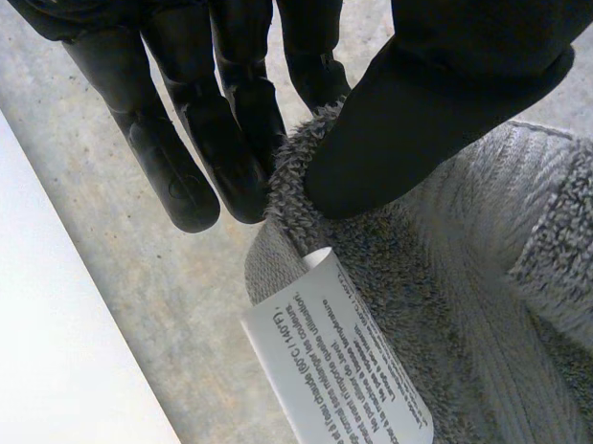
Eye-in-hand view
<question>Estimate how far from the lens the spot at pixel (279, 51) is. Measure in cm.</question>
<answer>The depth is 71.3 centimeters.</answer>
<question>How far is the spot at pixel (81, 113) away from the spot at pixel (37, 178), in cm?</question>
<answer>Best guess: 14.6 centimeters.</answer>
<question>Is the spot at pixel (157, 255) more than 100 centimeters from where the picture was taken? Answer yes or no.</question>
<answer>no</answer>
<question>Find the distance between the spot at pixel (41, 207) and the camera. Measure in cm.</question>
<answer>65.9 centimeters.</answer>
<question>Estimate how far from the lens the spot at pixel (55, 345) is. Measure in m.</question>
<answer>Around 0.516 meters.</answer>
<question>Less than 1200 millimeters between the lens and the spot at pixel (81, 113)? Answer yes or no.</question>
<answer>yes</answer>
